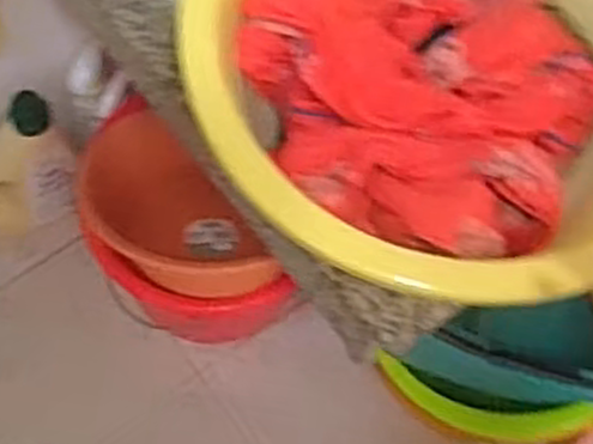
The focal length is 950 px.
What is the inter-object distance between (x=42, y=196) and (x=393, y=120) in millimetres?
902

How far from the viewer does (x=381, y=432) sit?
1.465m

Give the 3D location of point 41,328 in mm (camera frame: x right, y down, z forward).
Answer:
(-396, 166, 1447)

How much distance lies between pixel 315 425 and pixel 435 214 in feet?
2.851

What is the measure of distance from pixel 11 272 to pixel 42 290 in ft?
0.206

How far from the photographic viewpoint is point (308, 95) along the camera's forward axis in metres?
0.718

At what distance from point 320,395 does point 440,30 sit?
2.749 ft

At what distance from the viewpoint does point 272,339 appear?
59.33 inches

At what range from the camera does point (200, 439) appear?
1446 mm

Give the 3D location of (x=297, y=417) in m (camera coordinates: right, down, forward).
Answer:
(0.001, 0.301, 1.462)

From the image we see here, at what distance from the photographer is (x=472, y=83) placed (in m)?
0.729

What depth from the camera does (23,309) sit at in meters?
1.458

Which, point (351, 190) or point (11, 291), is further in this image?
point (11, 291)

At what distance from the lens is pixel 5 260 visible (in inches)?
58.11

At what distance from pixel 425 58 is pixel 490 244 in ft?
0.544

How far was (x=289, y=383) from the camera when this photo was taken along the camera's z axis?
1476mm

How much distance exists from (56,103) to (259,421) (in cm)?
57.6

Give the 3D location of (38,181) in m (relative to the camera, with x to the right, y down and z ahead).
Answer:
(-0.404, -0.064, 1.459)

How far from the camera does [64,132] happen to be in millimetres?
1434
